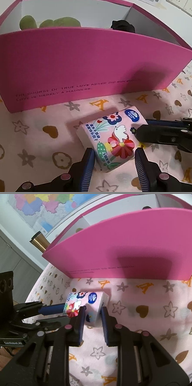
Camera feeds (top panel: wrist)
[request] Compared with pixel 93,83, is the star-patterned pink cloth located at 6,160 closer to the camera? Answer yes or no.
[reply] Yes.
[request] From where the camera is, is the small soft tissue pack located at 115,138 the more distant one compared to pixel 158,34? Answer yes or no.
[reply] No.
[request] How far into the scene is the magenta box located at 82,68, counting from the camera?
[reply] It's roughly 14.0 cm from the lens.
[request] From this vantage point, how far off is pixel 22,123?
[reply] Roughly 14.3 cm.
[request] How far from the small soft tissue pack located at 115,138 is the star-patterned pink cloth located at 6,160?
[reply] roughly 12.1 cm
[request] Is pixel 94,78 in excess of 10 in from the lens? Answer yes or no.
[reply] No.
